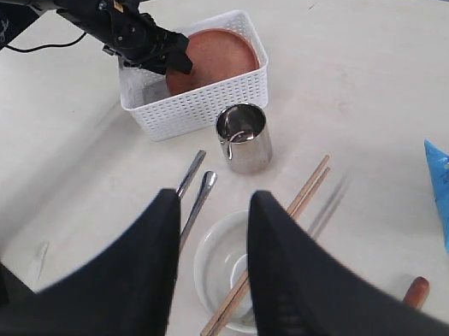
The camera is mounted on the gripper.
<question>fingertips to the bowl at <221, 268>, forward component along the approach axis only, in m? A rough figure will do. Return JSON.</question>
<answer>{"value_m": 0.29}</answer>
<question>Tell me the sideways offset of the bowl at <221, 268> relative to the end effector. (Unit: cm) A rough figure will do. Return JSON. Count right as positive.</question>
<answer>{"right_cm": 2}</answer>
